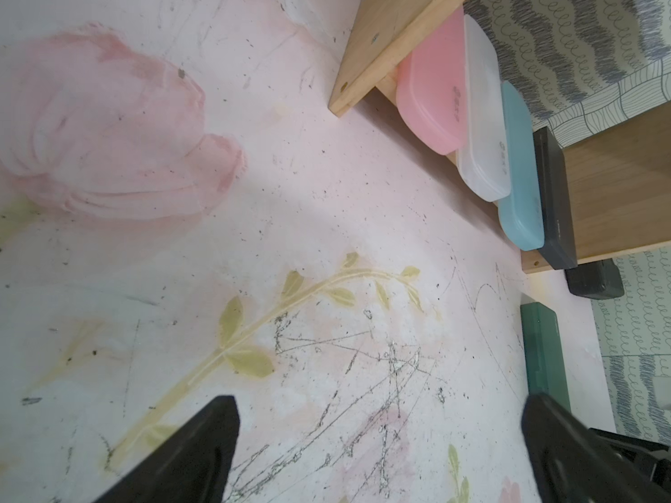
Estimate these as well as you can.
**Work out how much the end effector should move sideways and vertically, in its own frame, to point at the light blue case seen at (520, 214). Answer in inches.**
5.7 in to the right, then 1.3 in down.

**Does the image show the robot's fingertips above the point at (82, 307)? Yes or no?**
No.

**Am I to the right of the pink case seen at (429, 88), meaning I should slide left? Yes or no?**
No.

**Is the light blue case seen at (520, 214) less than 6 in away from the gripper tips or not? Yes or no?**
No.

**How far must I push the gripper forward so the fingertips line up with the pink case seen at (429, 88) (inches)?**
Approx. 8.2 in.

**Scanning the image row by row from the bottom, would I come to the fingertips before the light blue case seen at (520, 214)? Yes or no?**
Yes.

